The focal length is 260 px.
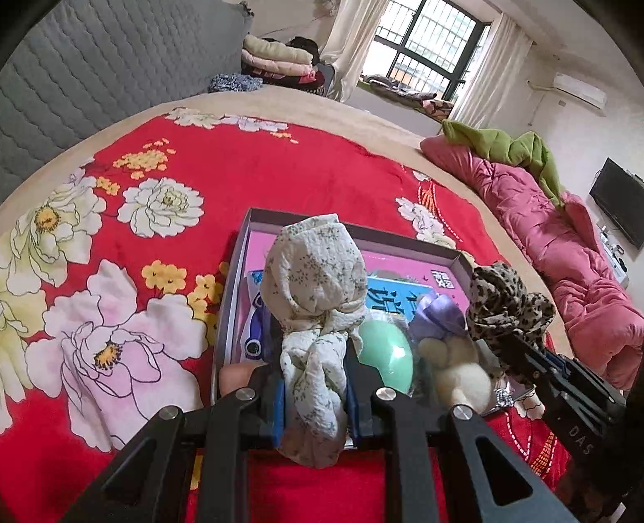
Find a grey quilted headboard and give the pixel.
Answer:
(92, 73)

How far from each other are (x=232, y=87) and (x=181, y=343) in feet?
4.108

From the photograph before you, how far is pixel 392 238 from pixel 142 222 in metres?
0.294

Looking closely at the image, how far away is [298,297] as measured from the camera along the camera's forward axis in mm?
105

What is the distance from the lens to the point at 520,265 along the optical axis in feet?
1.808

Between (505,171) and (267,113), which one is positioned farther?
(505,171)

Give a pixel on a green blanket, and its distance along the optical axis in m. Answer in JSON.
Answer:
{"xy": [514, 152], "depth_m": 0.793}

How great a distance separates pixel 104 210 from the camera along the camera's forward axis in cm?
19.7

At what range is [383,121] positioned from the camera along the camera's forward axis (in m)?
1.405

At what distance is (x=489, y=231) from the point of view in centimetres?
61.6

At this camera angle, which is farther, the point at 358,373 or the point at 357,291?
the point at 357,291

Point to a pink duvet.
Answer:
(568, 247)

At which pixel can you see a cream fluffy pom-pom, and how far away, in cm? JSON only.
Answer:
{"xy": [456, 371], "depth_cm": 13.3}

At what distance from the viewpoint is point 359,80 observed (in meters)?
2.276

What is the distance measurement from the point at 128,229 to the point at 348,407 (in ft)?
0.831

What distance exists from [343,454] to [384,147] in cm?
88.8

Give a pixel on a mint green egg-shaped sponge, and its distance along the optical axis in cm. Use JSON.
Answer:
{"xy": [386, 355], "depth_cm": 13.9}

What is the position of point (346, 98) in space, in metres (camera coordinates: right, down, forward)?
(0.243, -1.608, 2.116)

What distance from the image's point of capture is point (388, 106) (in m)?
2.393

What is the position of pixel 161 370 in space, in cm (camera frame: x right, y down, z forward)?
(-10.5, 6.9, 13.0)

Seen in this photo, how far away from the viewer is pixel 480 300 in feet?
0.431

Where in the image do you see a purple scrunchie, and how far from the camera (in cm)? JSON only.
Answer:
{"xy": [440, 313], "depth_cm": 15.9}
